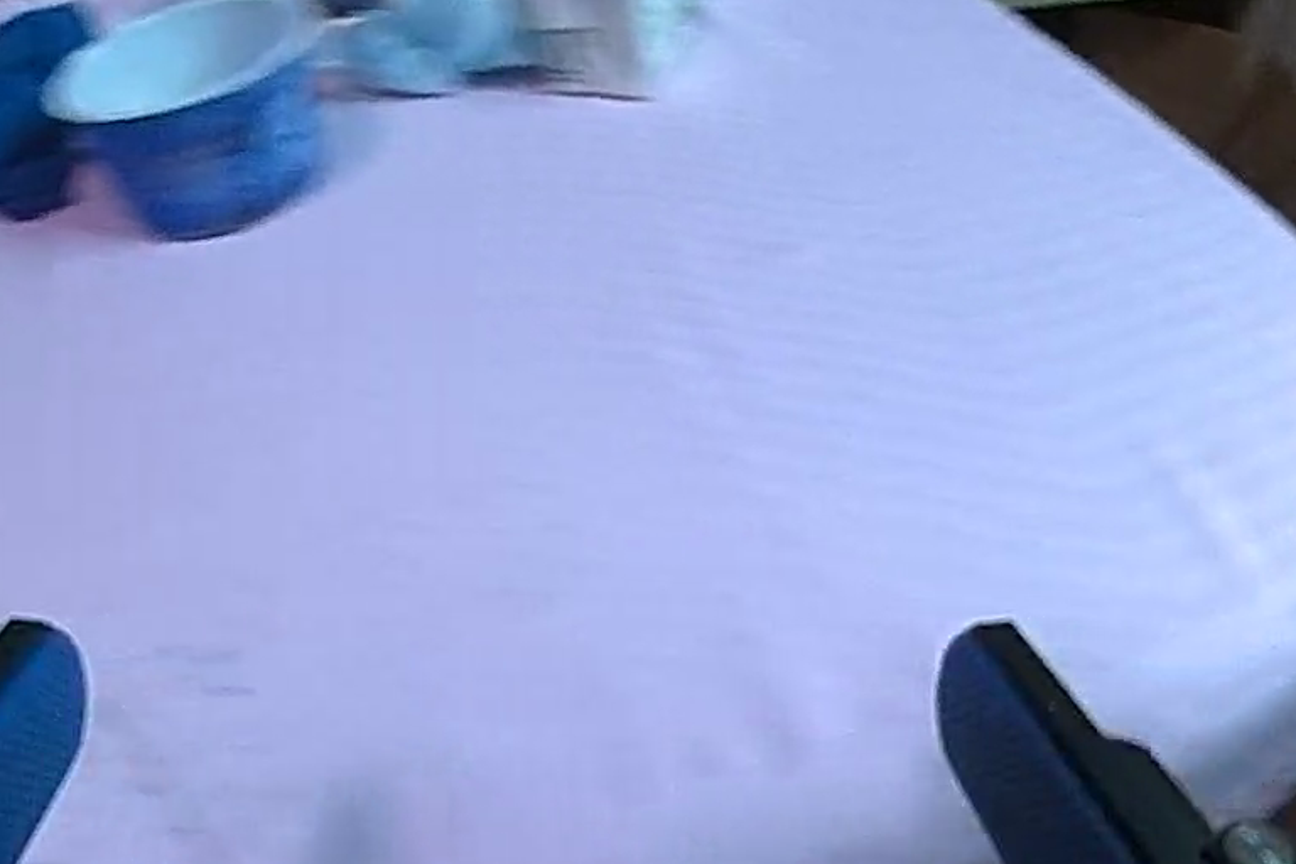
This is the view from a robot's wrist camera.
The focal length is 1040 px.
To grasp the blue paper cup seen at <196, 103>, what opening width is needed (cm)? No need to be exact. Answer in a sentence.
In reality, the blue paper cup seen at <196, 103> is 7 cm wide.
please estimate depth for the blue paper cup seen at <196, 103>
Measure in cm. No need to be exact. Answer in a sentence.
The image puts the blue paper cup seen at <196, 103> at a depth of 28 cm.
